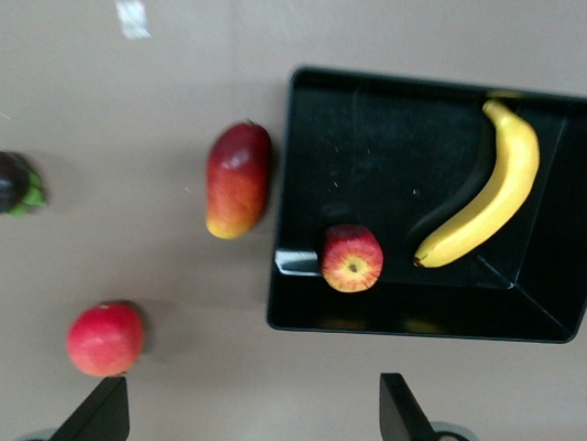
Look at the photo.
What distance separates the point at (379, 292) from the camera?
The distance from the camera to the point at (379, 292) comes out to 19.3in.
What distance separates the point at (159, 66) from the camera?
The distance from the camera to the point at (159, 66) comes out to 16.3in.
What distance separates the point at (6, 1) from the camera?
The distance from the camera to the point at (6, 1) comes out to 15.2in.
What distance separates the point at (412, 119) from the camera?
The distance from the camera to the point at (412, 119) comes out to 17.9in.
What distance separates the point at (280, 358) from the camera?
The distance from the camera to the point at (280, 358) comes out to 21.3in.
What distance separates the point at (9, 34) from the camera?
The distance from the camera to the point at (9, 34) comes out to 15.6in.
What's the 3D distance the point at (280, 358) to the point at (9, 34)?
The direct distance between the point at (280, 358) and the point at (9, 34) works out to 18.0in.
